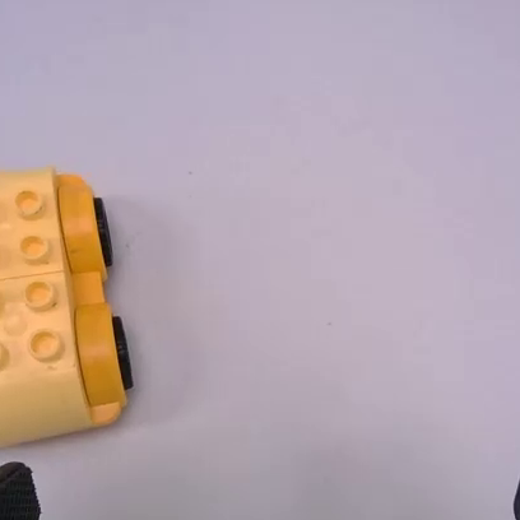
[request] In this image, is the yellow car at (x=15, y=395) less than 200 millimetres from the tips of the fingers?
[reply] Yes
